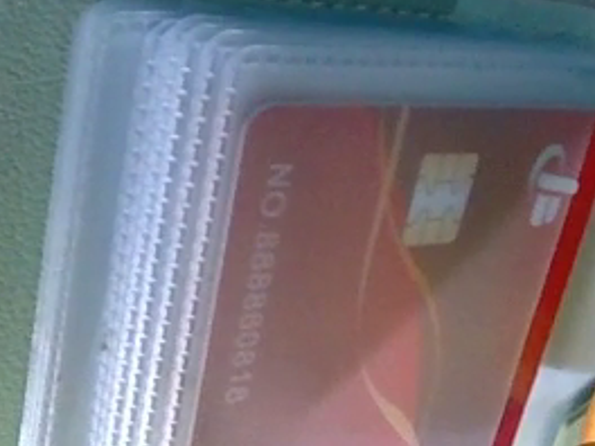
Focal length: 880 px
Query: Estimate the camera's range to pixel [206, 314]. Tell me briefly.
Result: 3.3in or so.
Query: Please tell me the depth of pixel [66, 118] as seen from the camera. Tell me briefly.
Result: Its depth is about 3.2in.
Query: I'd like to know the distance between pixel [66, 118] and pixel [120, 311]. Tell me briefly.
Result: 0.8in or so.
